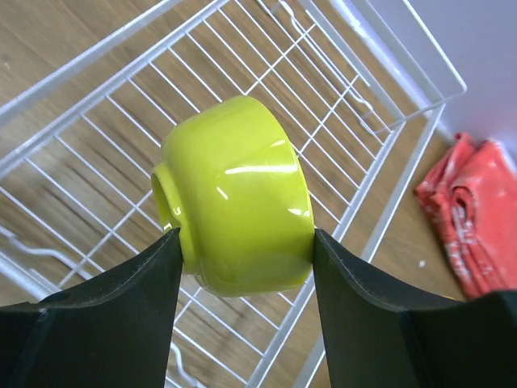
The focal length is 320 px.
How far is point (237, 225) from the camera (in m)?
0.131
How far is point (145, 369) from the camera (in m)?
0.095
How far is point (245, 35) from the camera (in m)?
0.398
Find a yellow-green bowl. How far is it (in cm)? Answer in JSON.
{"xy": [229, 182], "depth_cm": 13.1}
